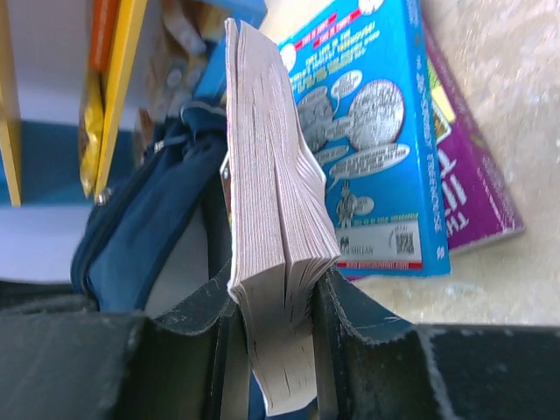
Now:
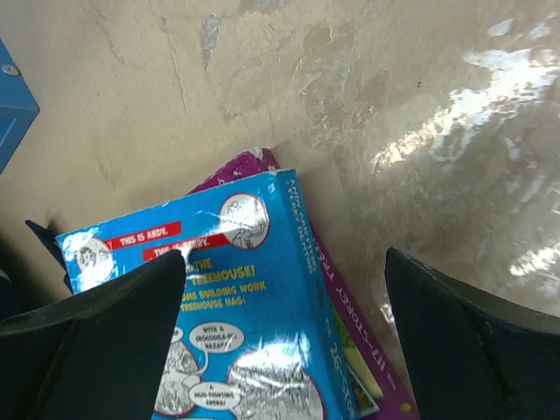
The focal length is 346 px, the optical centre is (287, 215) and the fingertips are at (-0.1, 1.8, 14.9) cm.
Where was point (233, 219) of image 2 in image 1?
out of view
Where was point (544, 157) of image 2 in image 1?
out of view
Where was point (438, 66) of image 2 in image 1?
out of view
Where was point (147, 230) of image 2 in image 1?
[317, 27]
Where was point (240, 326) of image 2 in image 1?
[361, 69]
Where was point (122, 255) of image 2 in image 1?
[301, 51]
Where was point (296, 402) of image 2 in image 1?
[387, 112]
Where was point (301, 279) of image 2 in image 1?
[402, 22]
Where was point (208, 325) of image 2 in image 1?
[342, 77]
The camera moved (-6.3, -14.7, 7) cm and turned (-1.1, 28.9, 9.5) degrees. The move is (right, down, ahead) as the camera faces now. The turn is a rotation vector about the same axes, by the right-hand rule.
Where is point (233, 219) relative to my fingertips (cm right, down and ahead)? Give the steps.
In image 1: out of view, so can't triangulate
Depth ≈ 14.1 cm
Right of the camera = (x - centre x) * depth / focal length = (233 - 287) * 14.1 / 346 = -2.2 cm
Down from the camera = (y - centre y) * depth / focal length = (219 - 215) * 14.1 / 346 = 0.2 cm
From the fingertips = (right, down, depth) - fingertips = (-2.2, 0.2, 14.1) - (-0.1, 1.8, 14.9) = (-2.1, -1.6, -0.8) cm
Between the fingers? maybe
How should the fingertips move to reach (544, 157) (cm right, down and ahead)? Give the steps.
In image 1: out of view, so can't triangulate
Depth ≈ 13.1 cm
Right of the camera ≈ 9.9 cm
Down from the camera ≈ -2.2 cm
From the fingertips = (right, down, depth) - fingertips = (9.9, -2.2, 13.1) - (-0.1, 1.8, 14.9) = (10.0, -4.0, -1.8) cm
Between the fingers? no
